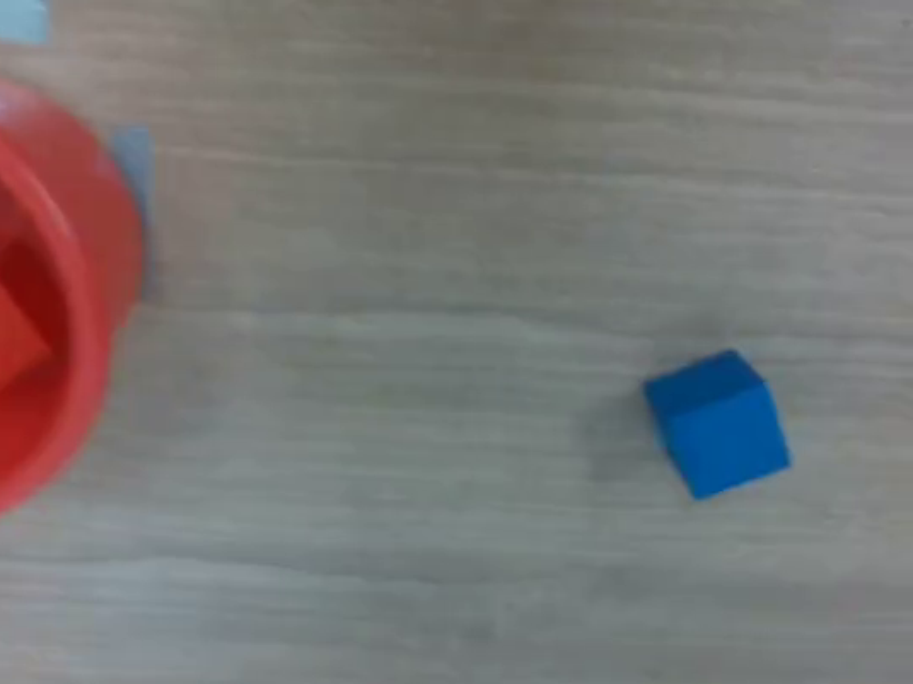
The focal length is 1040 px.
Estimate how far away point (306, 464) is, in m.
0.30
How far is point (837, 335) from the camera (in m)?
0.28
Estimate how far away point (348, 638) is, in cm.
32.1
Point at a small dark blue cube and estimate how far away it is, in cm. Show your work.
Pixel: (714, 408)
Endpoints: (695, 362), (741, 481)
Size in pixels = sqrt((741 - 695)**2 + (481 - 362)**2) = 128 px
Physical size ~ 3.4 cm
Distance = focal length * physical size / size in pixels = 1040 * 3.4 / 128 = 27.6 cm
